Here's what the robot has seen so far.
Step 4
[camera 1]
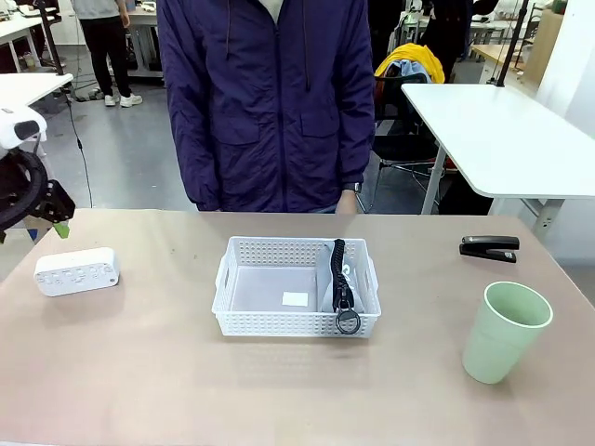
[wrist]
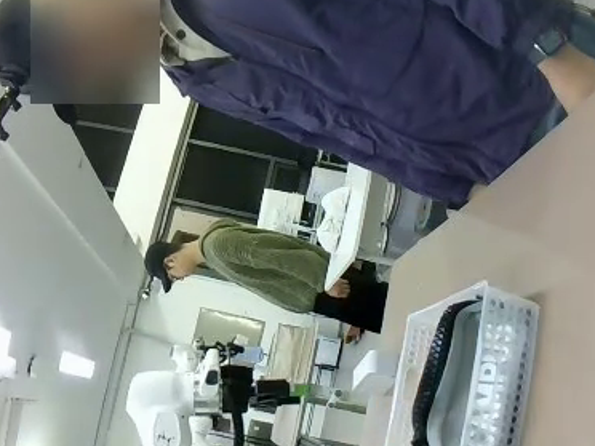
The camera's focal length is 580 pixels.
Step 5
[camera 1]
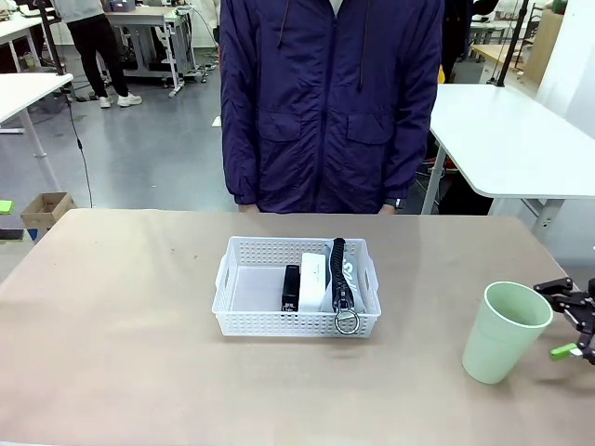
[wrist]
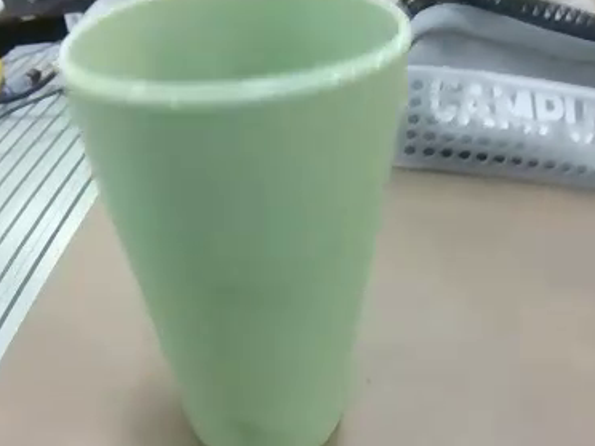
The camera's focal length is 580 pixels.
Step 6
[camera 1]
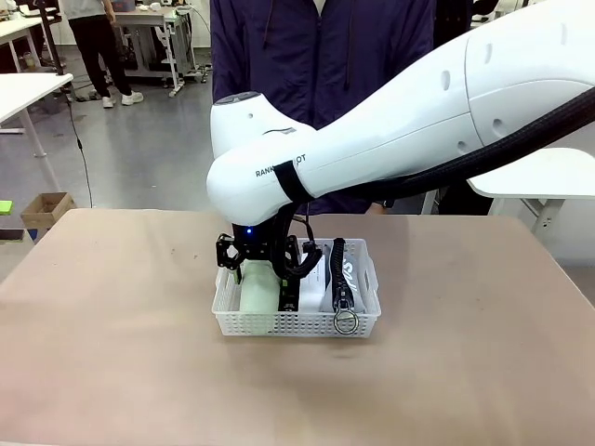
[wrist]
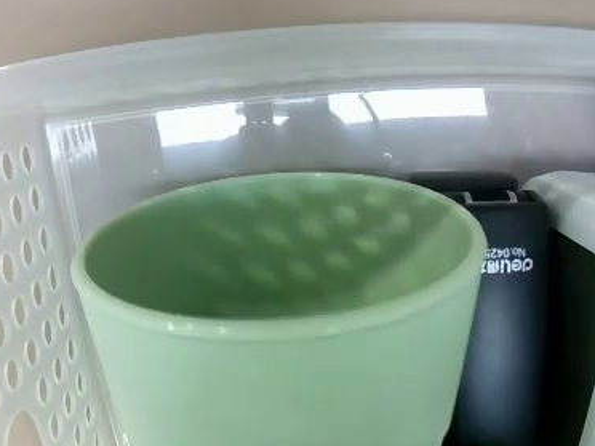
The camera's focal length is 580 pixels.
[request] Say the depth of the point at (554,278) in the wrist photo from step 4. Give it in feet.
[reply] Along the camera's viewing axis, the point at (554,278) in the wrist photo from step 4 is 1.9 feet out.
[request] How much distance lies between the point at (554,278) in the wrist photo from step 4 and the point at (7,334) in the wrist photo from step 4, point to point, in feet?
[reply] A straight line from the point at (554,278) in the wrist photo from step 4 to the point at (7,334) in the wrist photo from step 4 would be 10.7 feet long.
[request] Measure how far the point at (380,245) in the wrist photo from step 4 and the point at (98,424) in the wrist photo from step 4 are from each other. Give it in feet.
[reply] The distance from the point at (380,245) in the wrist photo from step 4 to the point at (98,424) in the wrist photo from step 4 is 13.7 feet.
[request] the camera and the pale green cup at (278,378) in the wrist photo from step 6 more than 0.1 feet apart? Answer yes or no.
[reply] Yes.
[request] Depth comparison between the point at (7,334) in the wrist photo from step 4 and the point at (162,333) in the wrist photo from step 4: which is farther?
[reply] Seen from the camera, of the point at (7,334) in the wrist photo from step 4 and the point at (162,333) in the wrist photo from step 4 the further one is the point at (162,333) in the wrist photo from step 4.
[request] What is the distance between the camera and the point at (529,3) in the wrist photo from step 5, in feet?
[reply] The point at (529,3) in the wrist photo from step 5 lies at roughly 1.2 feet from the camera.
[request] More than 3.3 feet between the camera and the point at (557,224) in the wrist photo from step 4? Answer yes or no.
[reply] No.
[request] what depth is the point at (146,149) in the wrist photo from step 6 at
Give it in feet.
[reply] The point at (146,149) in the wrist photo from step 6 has a depth from the camera of 0.5 feet.
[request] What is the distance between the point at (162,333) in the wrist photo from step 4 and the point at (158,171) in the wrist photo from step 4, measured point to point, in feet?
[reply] Measured in 3D, the distance from the point at (162,333) in the wrist photo from step 4 to the point at (158,171) in the wrist photo from step 4 is 5.0 feet.
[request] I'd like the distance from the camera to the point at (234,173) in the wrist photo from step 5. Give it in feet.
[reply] The range from the camera to the point at (234,173) in the wrist photo from step 5 is 0.4 feet.
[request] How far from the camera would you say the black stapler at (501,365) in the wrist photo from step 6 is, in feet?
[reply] Looking through the camera, the black stapler at (501,365) in the wrist photo from step 6 is about 0.5 feet away.
